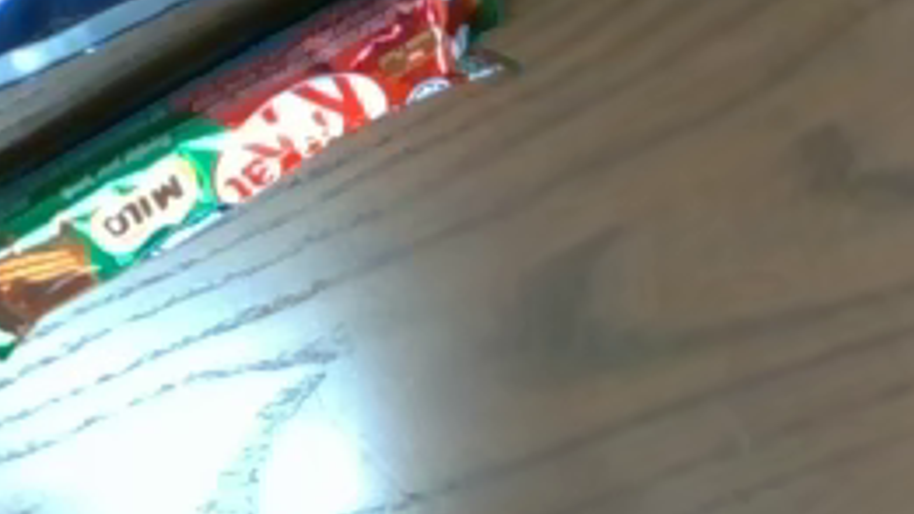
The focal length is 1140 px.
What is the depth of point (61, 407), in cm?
28.1
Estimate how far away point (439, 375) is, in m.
0.286
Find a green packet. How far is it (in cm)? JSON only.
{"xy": [64, 225], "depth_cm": 23.7}
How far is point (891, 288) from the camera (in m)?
0.287
